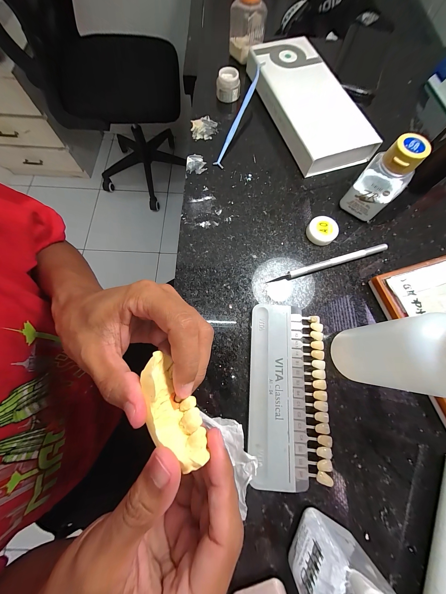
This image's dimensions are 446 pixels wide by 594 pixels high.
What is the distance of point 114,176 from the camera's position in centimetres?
115.0

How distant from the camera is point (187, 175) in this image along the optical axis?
248mm

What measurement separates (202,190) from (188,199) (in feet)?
0.071

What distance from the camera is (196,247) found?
0.218 metres

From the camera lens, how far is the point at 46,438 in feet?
0.724

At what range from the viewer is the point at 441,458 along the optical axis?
16.6 centimetres

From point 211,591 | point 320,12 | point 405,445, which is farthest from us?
point 320,12

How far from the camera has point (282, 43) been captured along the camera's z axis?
0.278 meters

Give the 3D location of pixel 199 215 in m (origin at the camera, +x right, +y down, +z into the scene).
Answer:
(-0.027, -0.095, 0.229)

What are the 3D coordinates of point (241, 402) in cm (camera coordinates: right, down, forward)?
(1.7, 9.4, 17.5)

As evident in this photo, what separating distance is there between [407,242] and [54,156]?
1.569m

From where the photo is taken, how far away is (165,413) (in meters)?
0.114

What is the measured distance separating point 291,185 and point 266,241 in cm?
8.8

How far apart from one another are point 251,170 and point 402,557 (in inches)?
15.14

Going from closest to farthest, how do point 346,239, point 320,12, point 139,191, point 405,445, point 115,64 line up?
point 405,445 → point 346,239 → point 320,12 → point 115,64 → point 139,191

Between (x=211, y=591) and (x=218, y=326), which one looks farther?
(x=218, y=326)

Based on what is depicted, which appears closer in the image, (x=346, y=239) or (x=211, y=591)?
(x=211, y=591)

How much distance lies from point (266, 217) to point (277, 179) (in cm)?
5.8

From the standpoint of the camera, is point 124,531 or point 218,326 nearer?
point 124,531

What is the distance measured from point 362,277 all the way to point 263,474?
0.208 metres

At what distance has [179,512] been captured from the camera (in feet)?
0.422

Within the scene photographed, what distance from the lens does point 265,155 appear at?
256mm

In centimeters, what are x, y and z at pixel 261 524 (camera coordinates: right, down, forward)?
(2.9, 17.5, 15.2)
